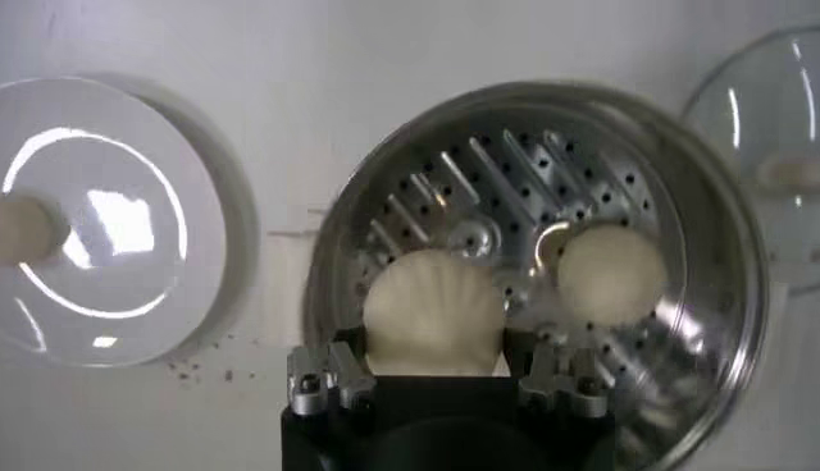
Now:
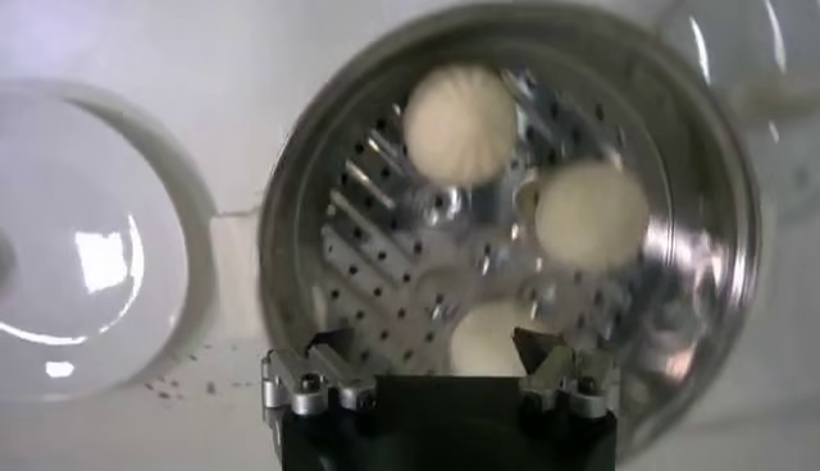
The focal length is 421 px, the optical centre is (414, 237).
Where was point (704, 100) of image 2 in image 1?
[726, 188]
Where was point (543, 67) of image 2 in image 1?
[582, 132]
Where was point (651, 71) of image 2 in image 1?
[681, 154]
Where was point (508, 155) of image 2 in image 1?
[540, 208]
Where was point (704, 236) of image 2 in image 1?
[713, 307]
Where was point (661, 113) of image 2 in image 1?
[687, 190]
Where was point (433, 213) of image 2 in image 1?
[464, 250]
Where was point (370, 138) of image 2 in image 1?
[415, 178]
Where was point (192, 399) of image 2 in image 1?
[209, 384]
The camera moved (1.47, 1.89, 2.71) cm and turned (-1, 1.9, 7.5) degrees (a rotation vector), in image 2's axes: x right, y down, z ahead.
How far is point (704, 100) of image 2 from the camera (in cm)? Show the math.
Same point in image 1: (726, 188)
Lens distortion: small
With the camera's turn undone = (726, 188) rotated by (1, -1.9, -7.5) degrees = (697, 143)
Parallax in y = 143 - 100 = 43 px
Pixels from centre = 143 - 237 = -94 px
Depth = (focal length * move down - pixels from centre * move ahead) / parallax = (421 * 1.89 - (-94) * 2.71) / 43 = (795.69 - (-254.74)) / 43 = 1050.43 / 43 = 24.4 cm
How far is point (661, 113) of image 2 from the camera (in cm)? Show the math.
Same point in image 1: (687, 190)
Lens distortion: small
With the camera's turn undone = (687, 190) rotated by (1, -1.9, -7.5) degrees = (660, 150)
Parallax in y = 150 - 113 = 37 px
Pixels from centre = 150 - 237 = -87 px
Depth = (focal length * move down - pixels from centre * move ahead) / parallax = (421 * 1.89 - (-87) * 2.71) / 37 = (795.69 - (-235.77)) / 37 = 1031.46 / 37 = 27.9 cm
